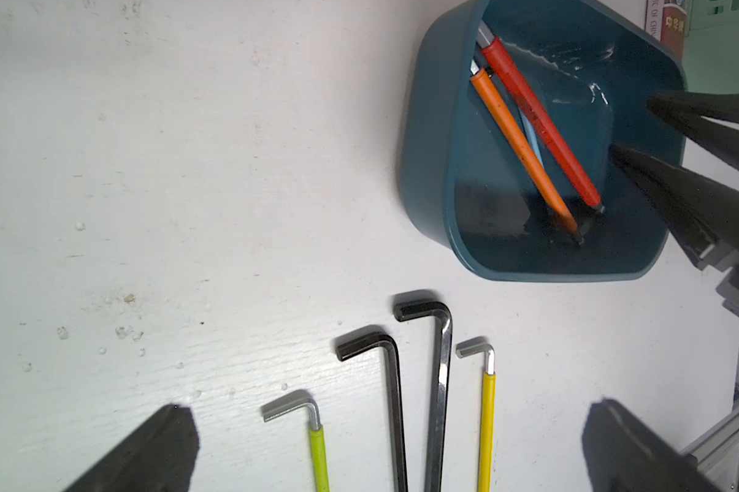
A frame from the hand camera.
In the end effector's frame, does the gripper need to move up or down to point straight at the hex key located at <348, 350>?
down
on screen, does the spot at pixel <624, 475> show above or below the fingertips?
below
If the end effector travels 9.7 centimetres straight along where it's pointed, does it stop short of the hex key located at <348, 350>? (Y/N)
Y
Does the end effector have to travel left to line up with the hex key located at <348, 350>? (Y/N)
Y
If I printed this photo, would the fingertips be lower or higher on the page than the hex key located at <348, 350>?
lower
